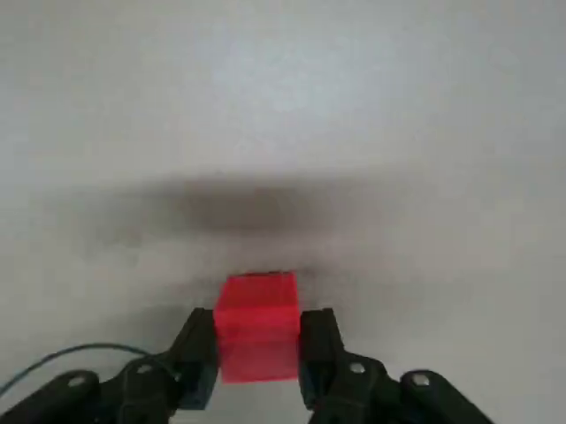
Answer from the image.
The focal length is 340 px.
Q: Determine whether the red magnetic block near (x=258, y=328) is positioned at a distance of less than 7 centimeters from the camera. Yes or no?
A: No.
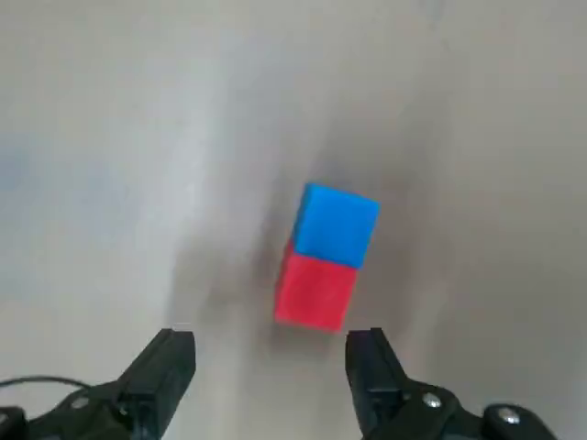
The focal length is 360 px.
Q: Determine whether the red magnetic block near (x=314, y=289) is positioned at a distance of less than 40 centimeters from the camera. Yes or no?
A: Yes.
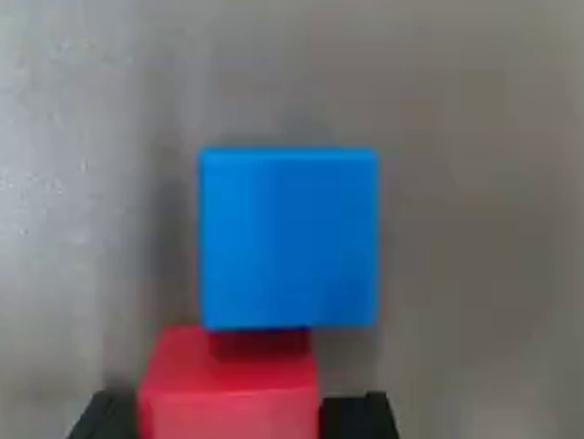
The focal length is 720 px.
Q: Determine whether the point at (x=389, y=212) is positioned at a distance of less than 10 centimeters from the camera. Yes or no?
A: No.
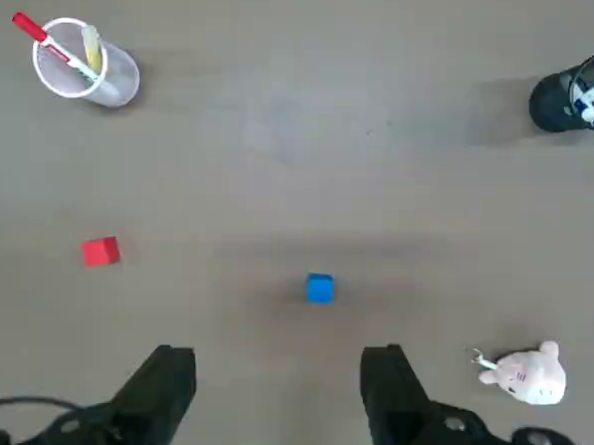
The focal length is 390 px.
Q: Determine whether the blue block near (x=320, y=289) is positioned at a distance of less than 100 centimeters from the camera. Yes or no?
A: Yes.
